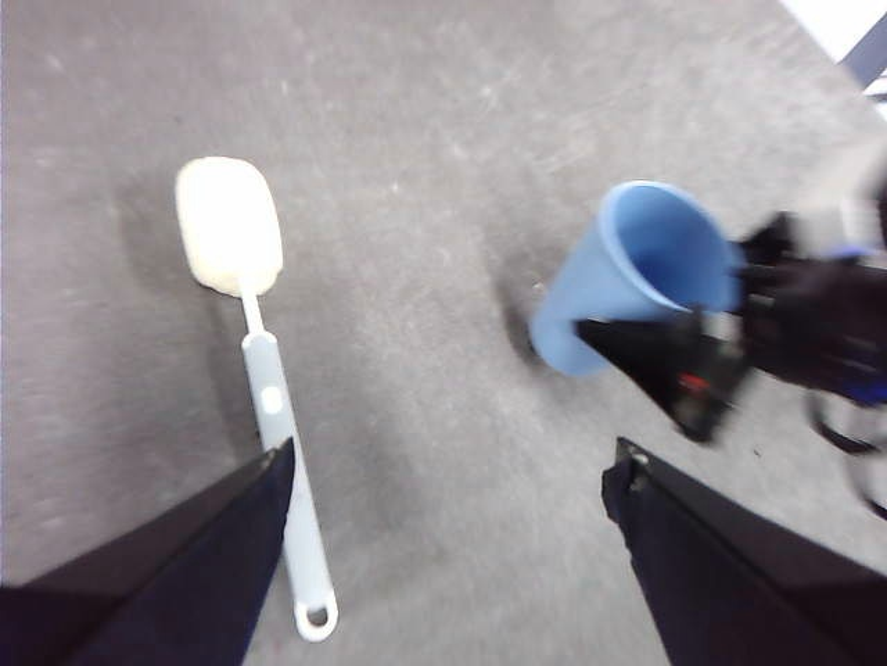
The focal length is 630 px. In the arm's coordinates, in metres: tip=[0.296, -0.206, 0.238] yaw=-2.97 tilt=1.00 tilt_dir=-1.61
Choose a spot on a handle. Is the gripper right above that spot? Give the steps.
Handle: at (315, 609)
Going straight down, the gripper lands at: (316, 640)
Offset right in the picture ≈ -0.002 m
Offset up in the picture ≈ 0.014 m
Picture right, in the arm's axes = (cos(yaw), sin(yaw)) = (cos(-2.97), sin(-2.97)) = (-0.985, -0.171)
Picture up, in the arm's axes = (-sin(yaw), cos(yaw)) = (0.171, -0.985)
Move = offset right × picture right + offset up × picture up = -0.002 × (-0.985, -0.171) + 0.014 × (0.171, -0.985) = (0.004, -0.013) m
Goal = tip + move = (0.296, -0.206) + (0.004, -0.013) = (0.300, -0.219) m
Distance to move = √(0.004² + (-0.013)²) = 0.014 m
Lined up (within 0.02 m)? 0.014 < 0.02, so yes
